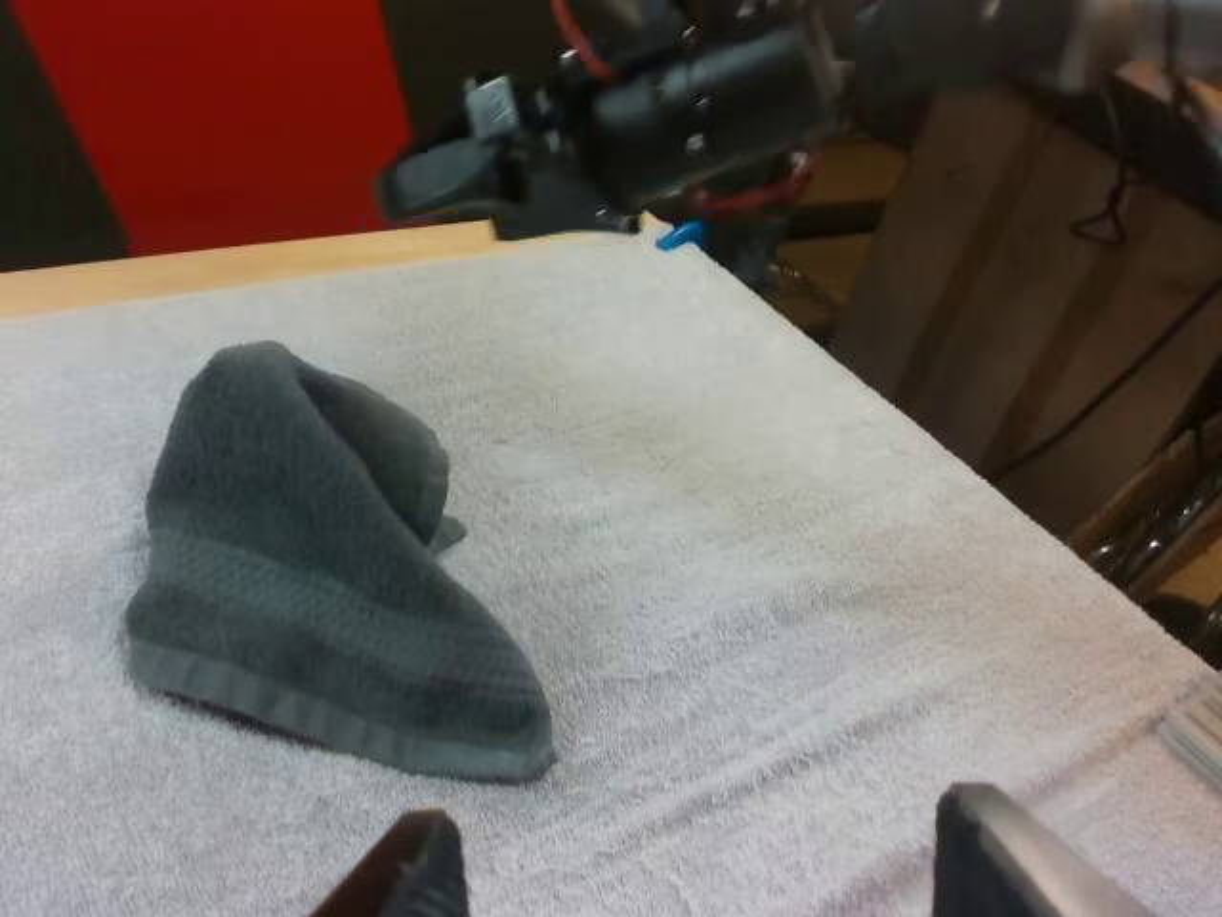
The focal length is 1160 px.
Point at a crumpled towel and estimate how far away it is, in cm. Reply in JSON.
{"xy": [308, 575], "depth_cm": 49.2}
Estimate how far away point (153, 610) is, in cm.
48.4
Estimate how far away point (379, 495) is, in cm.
48.3
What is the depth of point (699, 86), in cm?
41.9
